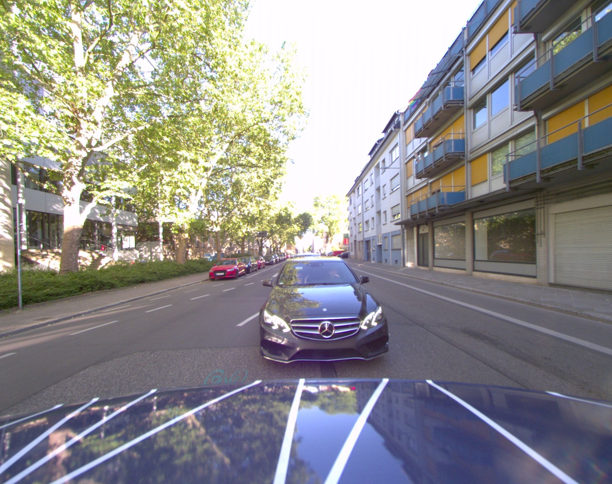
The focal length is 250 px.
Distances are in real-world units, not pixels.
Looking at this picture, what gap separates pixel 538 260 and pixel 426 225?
853 cm

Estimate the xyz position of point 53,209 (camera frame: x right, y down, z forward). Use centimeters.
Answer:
(-2171, -277, 2107)

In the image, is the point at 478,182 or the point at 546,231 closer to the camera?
the point at 546,231

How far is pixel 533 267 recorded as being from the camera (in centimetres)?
962

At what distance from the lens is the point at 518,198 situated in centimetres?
1013

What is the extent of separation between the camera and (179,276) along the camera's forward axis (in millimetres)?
16937

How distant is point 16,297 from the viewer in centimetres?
731

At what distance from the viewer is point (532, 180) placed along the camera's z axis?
8.12 m

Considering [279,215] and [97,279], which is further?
[279,215]

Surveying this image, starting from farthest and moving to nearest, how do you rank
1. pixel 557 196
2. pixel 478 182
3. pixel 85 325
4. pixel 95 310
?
pixel 478 182
pixel 557 196
pixel 95 310
pixel 85 325

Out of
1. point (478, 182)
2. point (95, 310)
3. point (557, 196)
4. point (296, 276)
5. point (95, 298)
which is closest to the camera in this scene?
point (296, 276)

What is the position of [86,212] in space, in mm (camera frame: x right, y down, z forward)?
(-9419, -1227, 10555)

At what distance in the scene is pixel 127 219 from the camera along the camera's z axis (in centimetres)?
2989

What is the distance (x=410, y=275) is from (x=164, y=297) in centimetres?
1410

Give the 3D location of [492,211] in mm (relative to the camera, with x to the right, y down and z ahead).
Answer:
(8636, -1354, 11676)

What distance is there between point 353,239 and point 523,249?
1144 inches

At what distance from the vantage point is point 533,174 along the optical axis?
8.02 m

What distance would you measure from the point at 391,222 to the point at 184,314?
21.7m

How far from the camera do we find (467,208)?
1257 cm

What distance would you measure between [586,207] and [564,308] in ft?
11.7

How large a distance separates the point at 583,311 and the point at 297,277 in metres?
7.24

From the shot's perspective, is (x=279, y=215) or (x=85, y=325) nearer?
(x=85, y=325)

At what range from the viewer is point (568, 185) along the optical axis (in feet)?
27.1
